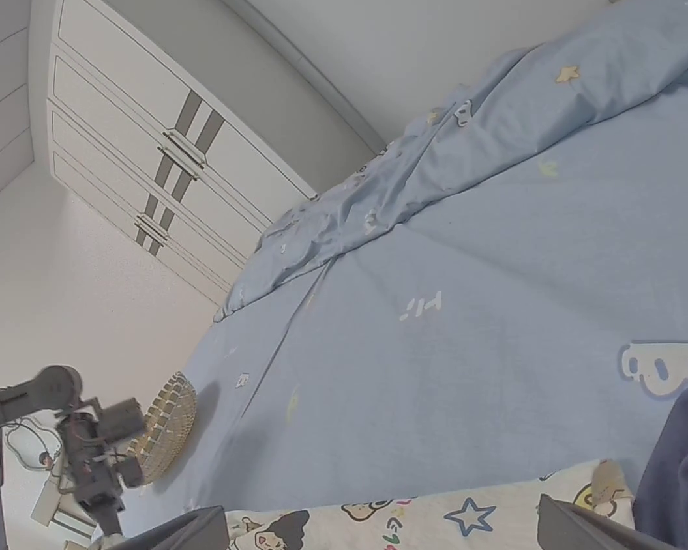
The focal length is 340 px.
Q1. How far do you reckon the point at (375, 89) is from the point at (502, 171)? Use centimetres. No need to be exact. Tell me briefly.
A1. The Euclidean distance from the point at (375, 89) to the point at (502, 171) measures 128 centimetres.

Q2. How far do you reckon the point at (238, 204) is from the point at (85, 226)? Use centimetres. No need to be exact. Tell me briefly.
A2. The Euclidean distance from the point at (238, 204) to the point at (85, 226) measures 160 centimetres.

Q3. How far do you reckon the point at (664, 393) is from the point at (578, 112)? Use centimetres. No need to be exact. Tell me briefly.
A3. The Euclidean distance from the point at (664, 393) to the point at (578, 112) measures 36 centimetres.

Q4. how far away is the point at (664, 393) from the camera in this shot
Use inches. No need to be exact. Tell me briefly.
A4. The camera is separated from the point at (664, 393) by 5 inches.

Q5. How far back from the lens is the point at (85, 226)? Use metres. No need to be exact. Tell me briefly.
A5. Along the camera's viewing axis, the point at (85, 226) is 2.27 metres out.

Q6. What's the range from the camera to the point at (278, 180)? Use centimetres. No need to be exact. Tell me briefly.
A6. The distance between the lens and the point at (278, 180) is 141 centimetres.

